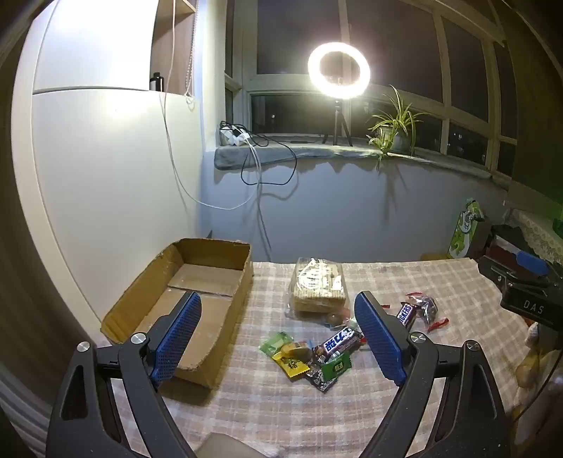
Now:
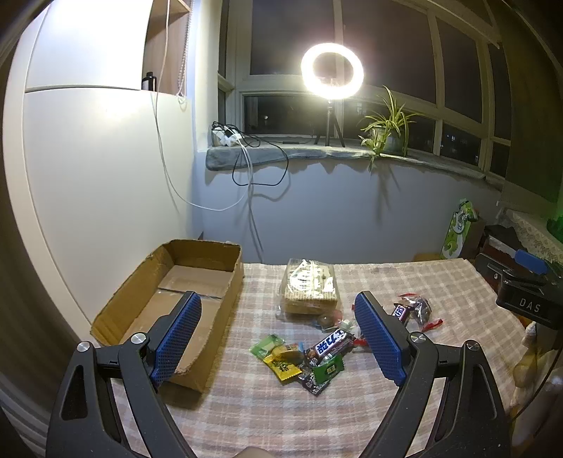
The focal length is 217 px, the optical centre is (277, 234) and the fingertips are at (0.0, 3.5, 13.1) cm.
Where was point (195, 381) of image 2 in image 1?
[206, 377]
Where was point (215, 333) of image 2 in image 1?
[225, 330]
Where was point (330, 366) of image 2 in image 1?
[338, 363]
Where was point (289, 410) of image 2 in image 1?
[297, 407]
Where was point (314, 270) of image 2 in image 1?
[323, 269]
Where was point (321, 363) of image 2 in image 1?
[328, 360]
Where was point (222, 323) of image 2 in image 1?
[232, 321]
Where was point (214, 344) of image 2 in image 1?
[224, 341]
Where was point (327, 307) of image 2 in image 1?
[335, 305]
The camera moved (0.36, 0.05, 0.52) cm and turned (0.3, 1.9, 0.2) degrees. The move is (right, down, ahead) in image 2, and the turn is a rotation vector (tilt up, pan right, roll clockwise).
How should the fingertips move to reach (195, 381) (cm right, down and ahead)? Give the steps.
In image 1: (206, 377)
Lens distortion: too large to triangulate
Estimated depth ≈ 18.4 cm
Right of the camera ≈ -8.9 cm
Down from the camera ≈ 16.0 cm
Offset = (right, down, depth) − fingertips = (-8.9, 16.0, 18.4) − (0.0, 3.5, 13.1) = (-8.9, 12.5, 5.3) cm
Between the fingers? no
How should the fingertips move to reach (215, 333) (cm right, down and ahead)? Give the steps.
In image 1: (225, 330)
Lens distortion: too large to triangulate
Estimated depth ≈ 24.3 cm
Right of the camera ≈ -7.7 cm
Down from the camera ≈ 12.3 cm
Offset = (right, down, depth) − fingertips = (-7.7, 12.3, 24.3) − (0.0, 3.5, 13.1) = (-7.7, 8.8, 11.2) cm
Between the fingers? no
